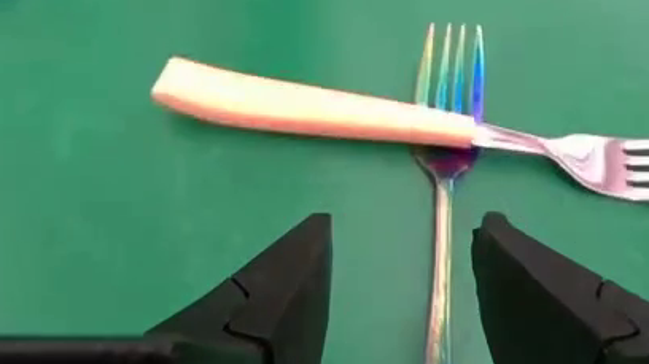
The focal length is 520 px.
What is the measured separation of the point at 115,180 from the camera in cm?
18.1

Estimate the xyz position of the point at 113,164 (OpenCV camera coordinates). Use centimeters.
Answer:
(-7.4, -0.6, 18.4)

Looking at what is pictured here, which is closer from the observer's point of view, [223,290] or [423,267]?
[223,290]

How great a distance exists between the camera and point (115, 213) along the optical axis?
0.567 feet

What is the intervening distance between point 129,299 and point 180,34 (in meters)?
0.116

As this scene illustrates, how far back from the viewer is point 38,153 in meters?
0.190

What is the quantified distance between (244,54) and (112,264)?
9.5 centimetres

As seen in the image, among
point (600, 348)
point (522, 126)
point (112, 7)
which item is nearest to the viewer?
point (600, 348)

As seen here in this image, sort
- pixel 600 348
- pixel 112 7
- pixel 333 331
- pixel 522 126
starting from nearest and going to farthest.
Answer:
1. pixel 600 348
2. pixel 333 331
3. pixel 522 126
4. pixel 112 7

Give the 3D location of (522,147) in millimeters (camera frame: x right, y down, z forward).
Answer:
(67, -12, 169)

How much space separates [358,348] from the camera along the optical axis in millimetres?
140

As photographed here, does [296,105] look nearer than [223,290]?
No

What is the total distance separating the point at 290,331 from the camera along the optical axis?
0.230ft

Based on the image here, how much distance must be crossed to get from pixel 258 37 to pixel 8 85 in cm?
10.2

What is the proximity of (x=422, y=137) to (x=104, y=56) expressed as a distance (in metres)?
0.137

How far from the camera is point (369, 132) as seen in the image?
0.557 feet

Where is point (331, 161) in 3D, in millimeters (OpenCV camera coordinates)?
(3, -7, 176)

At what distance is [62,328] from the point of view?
0.150 meters

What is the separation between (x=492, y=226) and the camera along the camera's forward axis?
3.79 inches

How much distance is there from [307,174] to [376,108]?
3.2cm

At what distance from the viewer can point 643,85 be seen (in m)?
0.189

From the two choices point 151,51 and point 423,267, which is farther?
point 151,51

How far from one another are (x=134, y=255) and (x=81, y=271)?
0.016 meters
